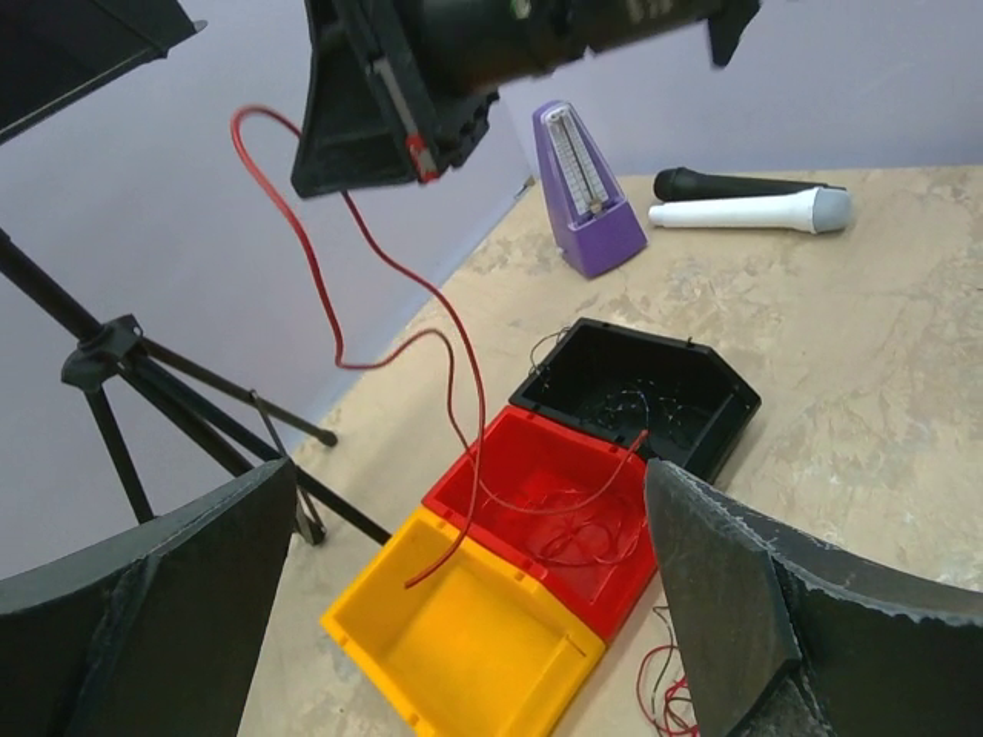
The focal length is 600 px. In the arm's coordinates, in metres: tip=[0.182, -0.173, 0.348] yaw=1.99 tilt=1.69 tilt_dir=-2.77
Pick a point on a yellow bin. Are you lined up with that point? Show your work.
Yellow bin: at (476, 653)
Going straight down, the gripper lands: below the image
Gap right in the image ~ -0.146 m
Gap up in the image ~ 0.117 m
Image right, in the arm's axes = (cos(yaw), sin(yaw)) = (cos(1.99), sin(1.99)) = (-0.407, 0.913)
Image up, in the arm's axes = (-sin(yaw), cos(yaw)) = (-0.913, -0.407)
Move = gap right * image right + gap up * image up = -0.146 * (-0.407, 0.913) + 0.117 * (-0.913, -0.407) = (-0.047, -0.181) m
Target = tip + move = (0.182, -0.173) + (-0.047, -0.181) = (0.135, -0.354) m
Length of the move = sqrt((-0.047)**2 + (-0.181)**2) = 0.187 m
Lined up (within 0.02 m)? 0.187 >= 0.02, so no
